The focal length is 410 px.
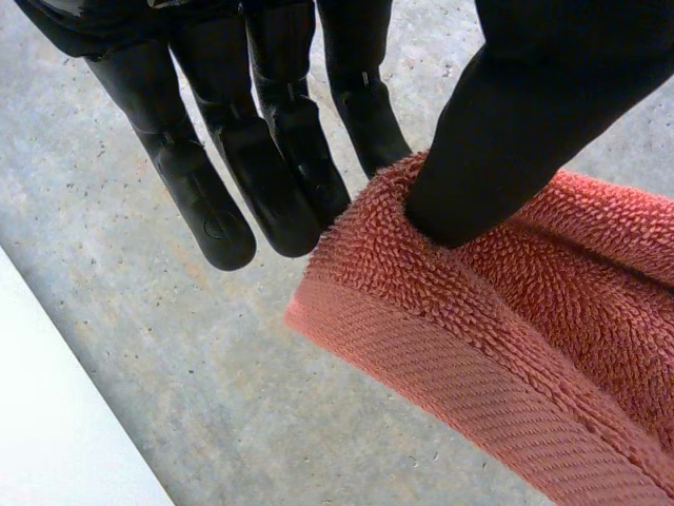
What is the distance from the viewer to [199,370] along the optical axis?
2.016ft

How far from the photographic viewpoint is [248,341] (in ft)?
2.03

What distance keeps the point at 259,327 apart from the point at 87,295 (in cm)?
28.5

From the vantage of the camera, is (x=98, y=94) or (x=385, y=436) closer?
(x=385, y=436)

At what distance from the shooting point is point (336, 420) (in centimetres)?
58.6

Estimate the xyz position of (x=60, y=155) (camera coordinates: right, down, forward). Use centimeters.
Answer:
(-48.1, -17.5, 71.0)

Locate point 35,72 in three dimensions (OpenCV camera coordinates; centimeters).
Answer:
(-55.5, -33.8, 75.1)

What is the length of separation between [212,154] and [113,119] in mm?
198

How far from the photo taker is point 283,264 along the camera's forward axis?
639mm

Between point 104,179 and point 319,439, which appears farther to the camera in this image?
point 104,179

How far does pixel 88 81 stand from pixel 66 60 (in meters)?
0.07

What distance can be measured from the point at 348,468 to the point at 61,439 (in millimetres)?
362

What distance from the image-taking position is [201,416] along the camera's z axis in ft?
1.97

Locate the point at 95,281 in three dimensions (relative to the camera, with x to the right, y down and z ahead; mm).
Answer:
(-388, 41, 656)

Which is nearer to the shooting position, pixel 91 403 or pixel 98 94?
pixel 91 403

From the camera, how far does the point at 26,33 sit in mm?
772

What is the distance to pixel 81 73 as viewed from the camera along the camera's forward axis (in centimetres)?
74.6

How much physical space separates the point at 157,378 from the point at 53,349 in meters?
0.15

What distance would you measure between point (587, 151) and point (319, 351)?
0.52 metres

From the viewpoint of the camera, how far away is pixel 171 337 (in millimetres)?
628

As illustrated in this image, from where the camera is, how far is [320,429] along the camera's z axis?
0.58 metres
